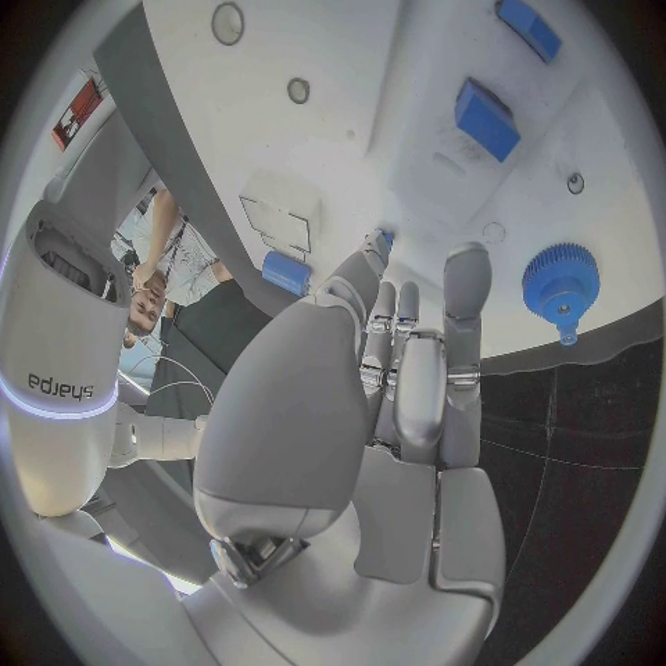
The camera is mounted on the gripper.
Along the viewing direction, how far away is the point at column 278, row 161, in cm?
approx. 11.5 centimeters
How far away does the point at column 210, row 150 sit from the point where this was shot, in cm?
approx. 11.6 centimeters
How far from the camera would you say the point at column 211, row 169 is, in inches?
approx. 5.4 inches
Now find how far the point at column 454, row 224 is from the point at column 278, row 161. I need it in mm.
approx. 131 millimeters
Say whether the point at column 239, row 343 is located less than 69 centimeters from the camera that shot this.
no
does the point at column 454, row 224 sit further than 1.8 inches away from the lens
yes
